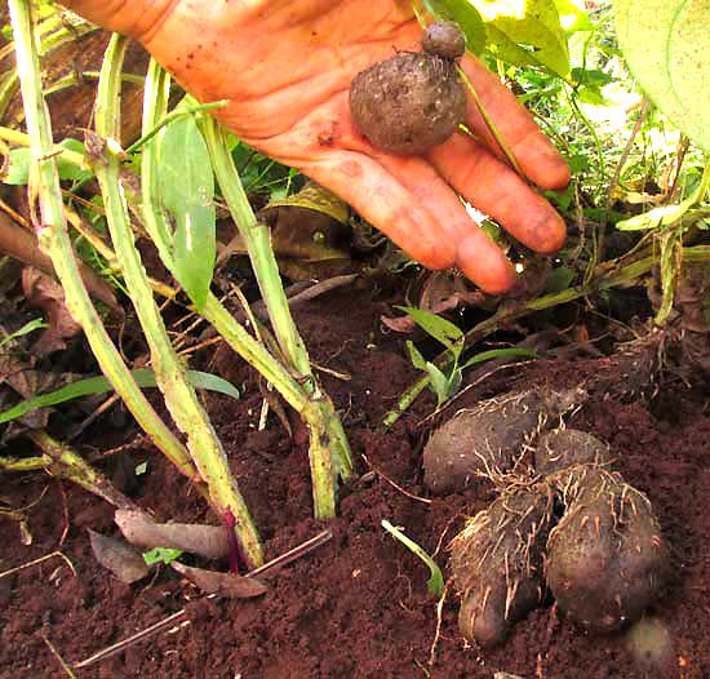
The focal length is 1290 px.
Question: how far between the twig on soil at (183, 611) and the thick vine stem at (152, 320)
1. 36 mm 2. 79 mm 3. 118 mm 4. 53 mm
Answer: 3. 118 mm

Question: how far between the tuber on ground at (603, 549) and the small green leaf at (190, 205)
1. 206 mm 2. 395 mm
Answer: 1. 206 mm

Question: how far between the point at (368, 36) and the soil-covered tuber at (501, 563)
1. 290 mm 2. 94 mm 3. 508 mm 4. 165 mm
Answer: 1. 290 mm

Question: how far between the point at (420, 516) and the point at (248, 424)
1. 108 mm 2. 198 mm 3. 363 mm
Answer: 1. 108 mm

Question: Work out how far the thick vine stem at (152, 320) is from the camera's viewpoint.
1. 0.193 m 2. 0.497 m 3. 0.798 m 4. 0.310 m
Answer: 2. 0.497 m

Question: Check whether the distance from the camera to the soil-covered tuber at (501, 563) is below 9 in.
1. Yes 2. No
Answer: 2. No

